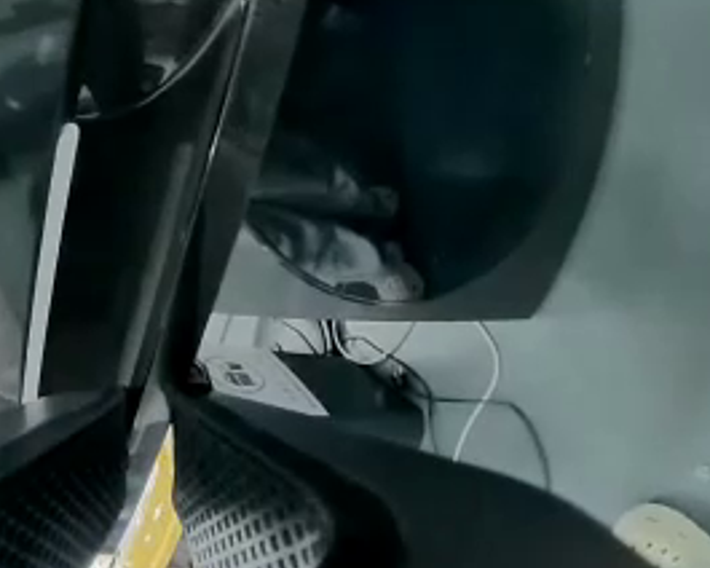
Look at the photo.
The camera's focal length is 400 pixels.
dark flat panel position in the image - column 156, row 162
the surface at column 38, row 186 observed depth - 2.9 inches
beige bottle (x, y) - not in the image
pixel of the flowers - no flowers visible
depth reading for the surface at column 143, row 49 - 2.9 inches
